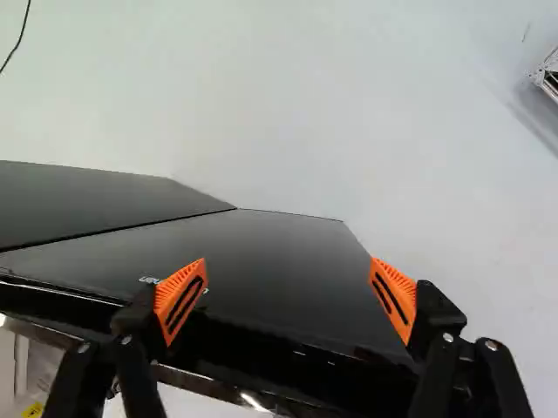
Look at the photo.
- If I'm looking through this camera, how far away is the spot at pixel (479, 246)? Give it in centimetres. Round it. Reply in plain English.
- 83 centimeters or so.
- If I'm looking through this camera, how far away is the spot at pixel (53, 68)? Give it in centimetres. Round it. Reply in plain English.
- 108 centimeters or so.
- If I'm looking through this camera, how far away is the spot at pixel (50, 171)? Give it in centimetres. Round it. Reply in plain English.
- 50 centimeters or so.
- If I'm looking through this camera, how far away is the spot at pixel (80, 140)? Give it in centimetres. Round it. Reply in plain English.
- 110 centimeters or so.
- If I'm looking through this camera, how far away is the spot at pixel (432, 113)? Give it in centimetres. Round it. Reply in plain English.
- 81 centimeters or so.
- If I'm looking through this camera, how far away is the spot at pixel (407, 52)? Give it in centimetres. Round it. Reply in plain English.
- 80 centimeters or so.
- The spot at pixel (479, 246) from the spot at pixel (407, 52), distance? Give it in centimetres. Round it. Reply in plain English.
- Roughly 83 centimeters.
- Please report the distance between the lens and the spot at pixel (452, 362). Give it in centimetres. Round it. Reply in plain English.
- It's 9 centimeters away.
